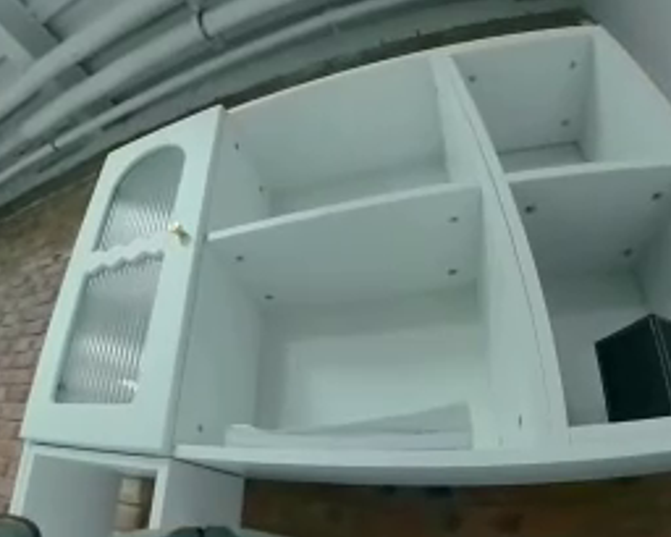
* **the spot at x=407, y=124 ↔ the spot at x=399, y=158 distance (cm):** 8
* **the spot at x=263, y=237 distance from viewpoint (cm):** 57
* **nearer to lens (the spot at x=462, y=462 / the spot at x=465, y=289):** spot at x=462, y=462
